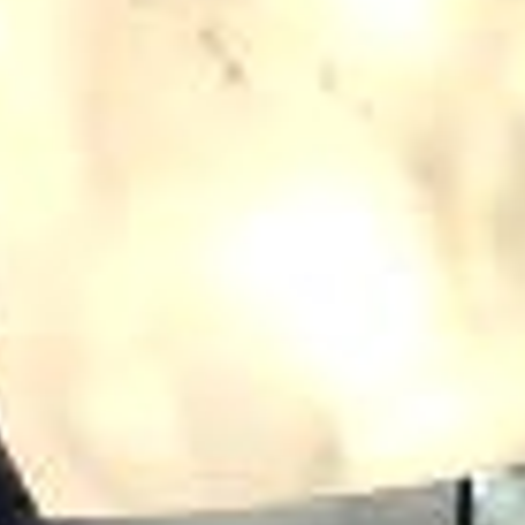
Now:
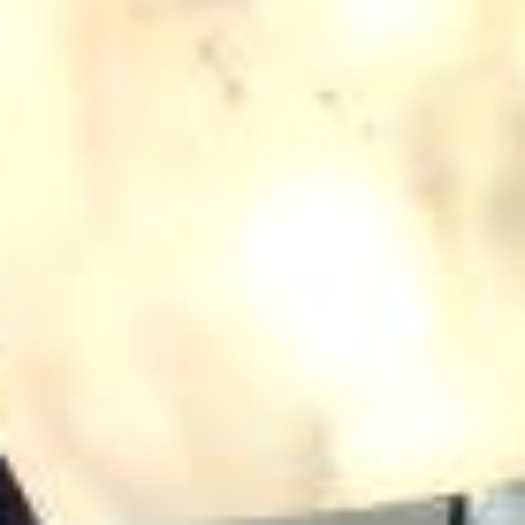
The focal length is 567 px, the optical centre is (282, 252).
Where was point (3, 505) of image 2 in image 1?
[5, 511]
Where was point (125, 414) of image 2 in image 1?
[127, 406]
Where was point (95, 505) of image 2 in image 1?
[94, 497]
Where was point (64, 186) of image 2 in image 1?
[67, 177]
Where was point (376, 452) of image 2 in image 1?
[378, 441]
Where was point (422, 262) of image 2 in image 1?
[422, 248]
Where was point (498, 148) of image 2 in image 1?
[496, 133]
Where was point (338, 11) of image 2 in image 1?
[337, 1]
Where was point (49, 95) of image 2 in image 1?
[53, 87]
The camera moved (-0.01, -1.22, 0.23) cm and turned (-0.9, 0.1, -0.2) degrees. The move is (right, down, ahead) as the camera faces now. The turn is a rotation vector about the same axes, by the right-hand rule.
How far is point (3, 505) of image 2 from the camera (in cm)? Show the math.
Same point in image 1: (5, 511)
Lens distortion: too large to triangulate
Depth ≈ 152.1 cm
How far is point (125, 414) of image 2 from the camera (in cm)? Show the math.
Same point in image 1: (127, 406)
Lens distortion: too large to triangulate
Depth ≈ 39.0 cm
